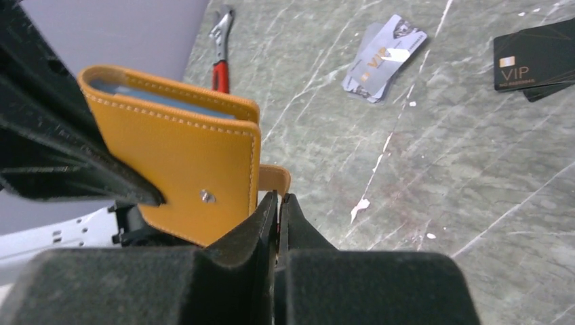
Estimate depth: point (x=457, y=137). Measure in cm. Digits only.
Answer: 29.3
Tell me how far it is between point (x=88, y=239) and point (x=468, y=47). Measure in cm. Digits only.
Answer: 49.9
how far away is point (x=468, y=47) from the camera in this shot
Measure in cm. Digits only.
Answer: 29.8
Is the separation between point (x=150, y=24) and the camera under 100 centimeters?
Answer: Yep.
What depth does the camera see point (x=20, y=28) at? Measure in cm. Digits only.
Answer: 13.7
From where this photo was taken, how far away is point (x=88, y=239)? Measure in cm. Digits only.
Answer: 37.6
